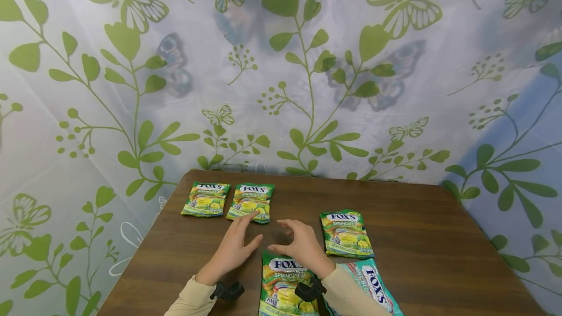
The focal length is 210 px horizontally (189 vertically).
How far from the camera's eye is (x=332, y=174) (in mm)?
808

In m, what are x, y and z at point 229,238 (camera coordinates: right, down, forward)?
(-0.109, 0.203, 0.474)

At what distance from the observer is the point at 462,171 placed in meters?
0.72

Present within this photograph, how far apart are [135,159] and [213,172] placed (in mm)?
268

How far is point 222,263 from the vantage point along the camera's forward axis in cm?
41.8

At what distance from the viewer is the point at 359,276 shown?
1.638 ft

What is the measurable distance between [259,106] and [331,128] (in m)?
0.24

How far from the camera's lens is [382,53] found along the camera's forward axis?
0.49 metres

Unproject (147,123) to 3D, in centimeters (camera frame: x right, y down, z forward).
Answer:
(-40.5, -12.3, 64.1)

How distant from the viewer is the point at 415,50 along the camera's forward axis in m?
0.48

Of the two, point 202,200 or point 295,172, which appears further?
point 295,172

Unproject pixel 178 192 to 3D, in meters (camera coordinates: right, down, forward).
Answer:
(-0.345, 0.130, 0.720)

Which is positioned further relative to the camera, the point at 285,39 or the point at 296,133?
the point at 296,133

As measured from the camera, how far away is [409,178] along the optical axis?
2.600ft

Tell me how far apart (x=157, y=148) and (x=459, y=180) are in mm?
1076

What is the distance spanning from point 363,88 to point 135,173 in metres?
0.73

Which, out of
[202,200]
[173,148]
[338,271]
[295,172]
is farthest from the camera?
[295,172]

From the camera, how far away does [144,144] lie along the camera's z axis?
0.66m

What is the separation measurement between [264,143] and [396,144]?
452mm

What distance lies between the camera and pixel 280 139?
0.73 meters

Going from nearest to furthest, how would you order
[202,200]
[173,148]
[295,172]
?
[202,200] < [173,148] < [295,172]

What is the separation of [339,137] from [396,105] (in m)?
0.19
